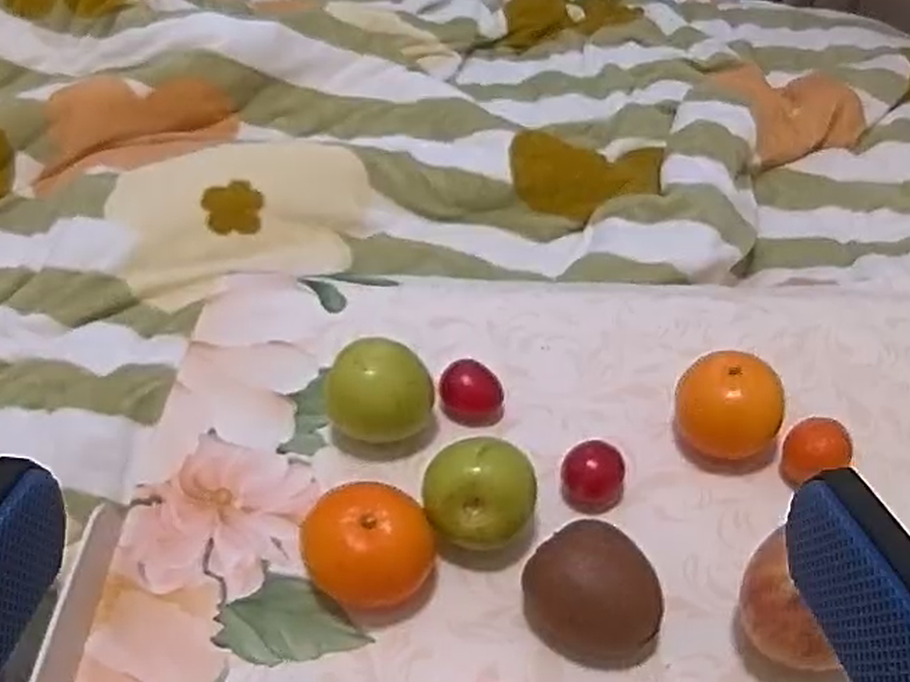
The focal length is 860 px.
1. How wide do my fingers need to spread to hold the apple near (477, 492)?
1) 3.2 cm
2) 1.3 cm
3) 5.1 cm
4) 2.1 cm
3) 5.1 cm
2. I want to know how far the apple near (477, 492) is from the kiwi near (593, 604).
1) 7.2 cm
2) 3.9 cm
1) 7.2 cm
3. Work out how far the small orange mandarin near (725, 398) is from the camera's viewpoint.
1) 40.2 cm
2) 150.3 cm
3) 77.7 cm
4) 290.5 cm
1) 40.2 cm
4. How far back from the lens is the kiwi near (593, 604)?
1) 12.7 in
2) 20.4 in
1) 12.7 in
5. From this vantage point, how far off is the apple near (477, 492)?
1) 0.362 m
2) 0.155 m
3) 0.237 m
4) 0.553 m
1) 0.362 m
